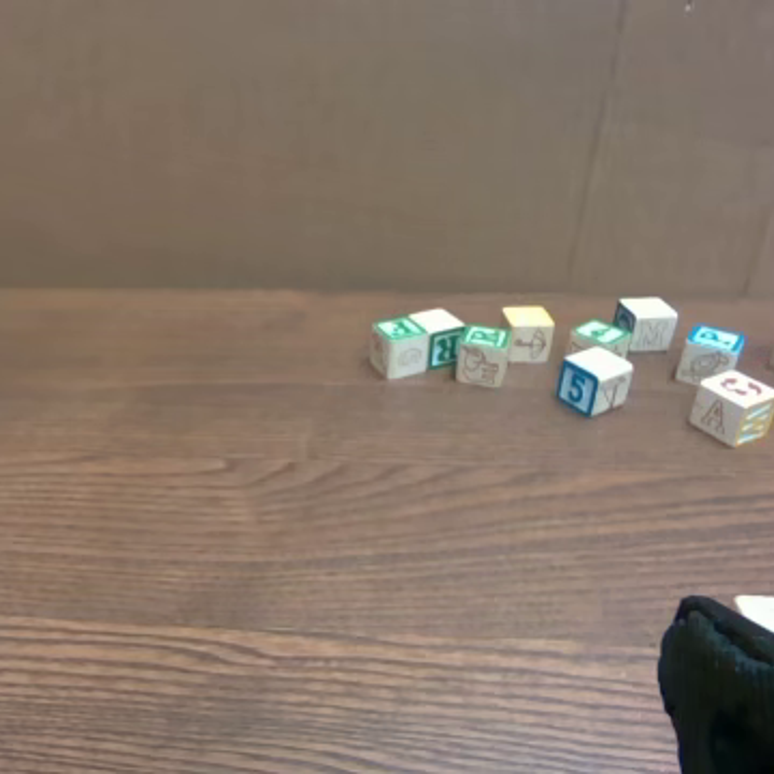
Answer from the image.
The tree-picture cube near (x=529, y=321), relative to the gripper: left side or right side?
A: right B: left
A
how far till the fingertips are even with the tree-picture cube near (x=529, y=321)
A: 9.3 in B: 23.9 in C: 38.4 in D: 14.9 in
D
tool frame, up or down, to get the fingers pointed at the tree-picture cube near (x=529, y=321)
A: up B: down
B
